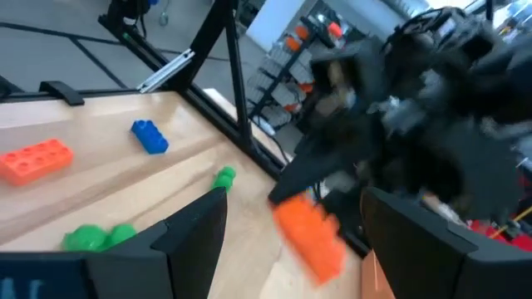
After a horizontal flip of the picture, which one should I tell a viewer is the leftmost, the blue block at pixel (148, 135) or the orange block at pixel (309, 227)?
Answer: the orange block
For a person standing where the camera is and facing the same way, which hand, left or right, is farther from the small orange studded plastic brick at pixel (28, 163)?
Answer: right
Would the small orange studded plastic brick at pixel (28, 163) need a longer hook than the blue block at pixel (148, 135) to pull it in to the camera?
Answer: no
Would the small orange studded plastic brick at pixel (28, 163) need a longer hook than the blue block at pixel (148, 135) to pull it in to the camera?
Answer: no
Which direction, right or left, would the green block at pixel (86, 240) travel in this view if relocated to the gripper's other side?
Answer: right
Suppose the image is rotated 180 degrees. Which of the green block at pixel (86, 240) or the small orange studded plastic brick at pixel (28, 163) would end up nearer the top edge?
Answer: the green block
